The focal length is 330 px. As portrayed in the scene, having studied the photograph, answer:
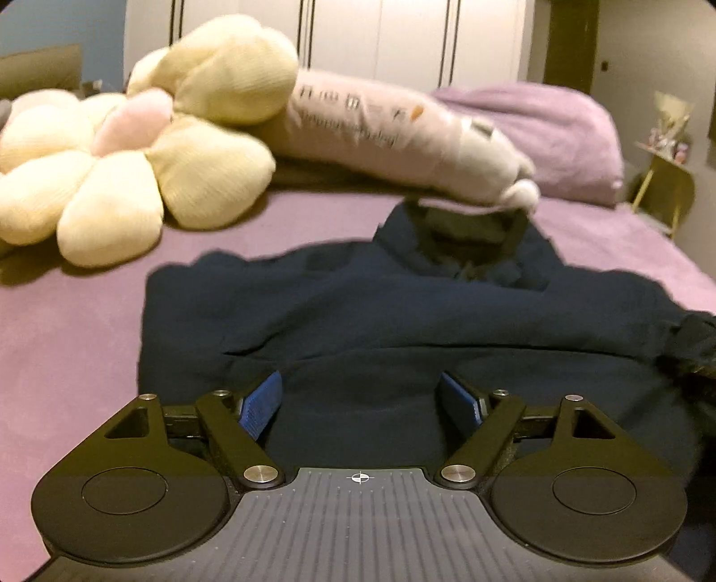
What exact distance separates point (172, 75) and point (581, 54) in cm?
342.7

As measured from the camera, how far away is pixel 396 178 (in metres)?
0.48

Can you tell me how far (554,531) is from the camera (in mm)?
39

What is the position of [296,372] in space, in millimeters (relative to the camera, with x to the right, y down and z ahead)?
(-28, 35, 145)

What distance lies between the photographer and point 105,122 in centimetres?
36.4

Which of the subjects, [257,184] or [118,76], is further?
[118,76]

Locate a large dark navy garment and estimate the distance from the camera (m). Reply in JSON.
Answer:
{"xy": [403, 323], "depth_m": 0.158}

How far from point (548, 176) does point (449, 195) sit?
0.25m

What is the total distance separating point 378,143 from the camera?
43.4 centimetres

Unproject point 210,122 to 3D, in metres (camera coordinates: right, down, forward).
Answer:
(-0.203, -0.233, 0.379)

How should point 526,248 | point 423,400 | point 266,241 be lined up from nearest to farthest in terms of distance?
point 423,400
point 526,248
point 266,241

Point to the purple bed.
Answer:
(67, 340)

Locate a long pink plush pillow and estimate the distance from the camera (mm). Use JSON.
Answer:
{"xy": [403, 134], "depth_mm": 426}

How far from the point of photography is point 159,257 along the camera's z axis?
0.32 m

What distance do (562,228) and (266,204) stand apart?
43.9 cm

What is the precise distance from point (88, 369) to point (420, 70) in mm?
1969

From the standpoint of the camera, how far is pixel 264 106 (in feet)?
1.23

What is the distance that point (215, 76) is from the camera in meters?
0.35

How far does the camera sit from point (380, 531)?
0.150 feet

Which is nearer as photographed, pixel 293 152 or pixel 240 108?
pixel 240 108
